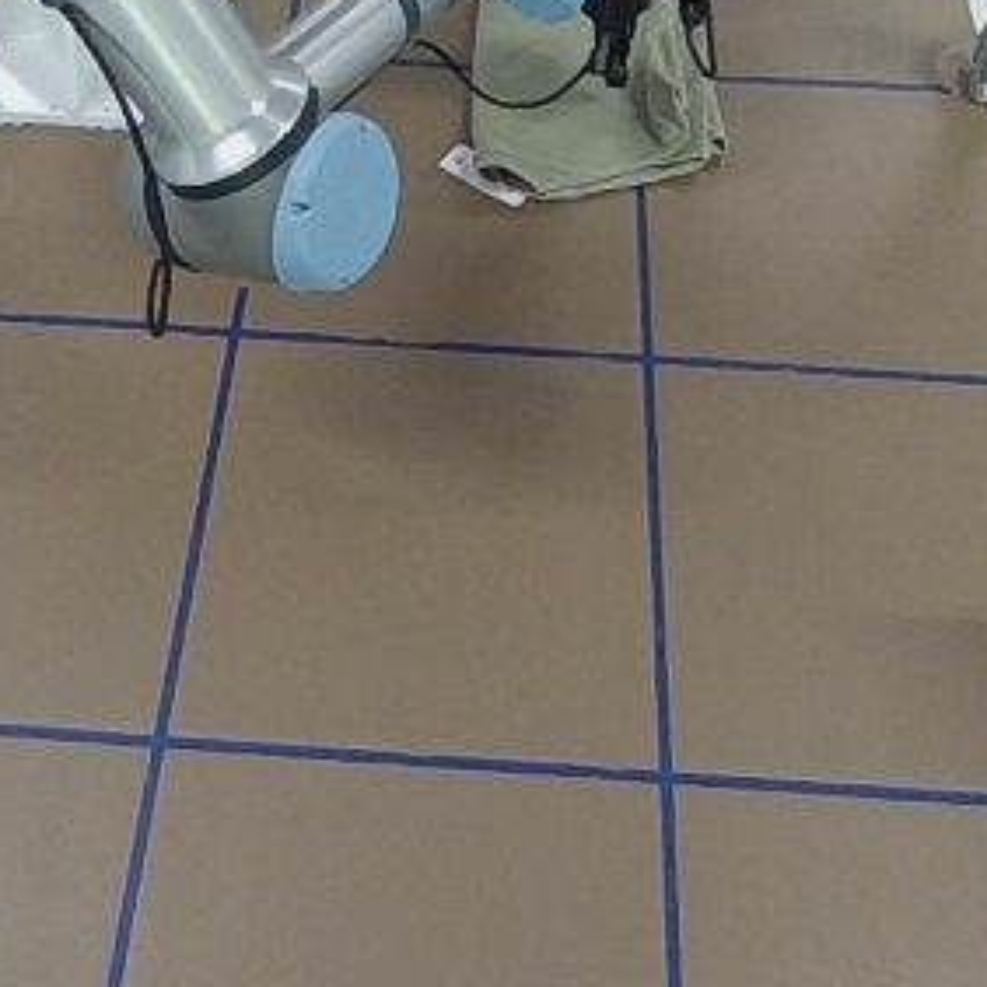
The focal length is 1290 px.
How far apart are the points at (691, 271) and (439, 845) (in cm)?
62.5
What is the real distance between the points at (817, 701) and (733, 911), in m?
0.184
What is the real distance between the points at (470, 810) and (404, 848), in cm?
5.9
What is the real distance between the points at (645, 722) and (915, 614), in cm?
25.4
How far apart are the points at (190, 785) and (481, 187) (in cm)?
67.6
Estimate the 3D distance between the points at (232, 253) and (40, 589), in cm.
40.6
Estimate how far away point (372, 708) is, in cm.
103.7
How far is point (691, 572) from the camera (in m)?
1.110
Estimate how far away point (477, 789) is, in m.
1.001
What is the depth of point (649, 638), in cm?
106.9
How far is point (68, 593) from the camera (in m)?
1.093
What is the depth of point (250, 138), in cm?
79.3
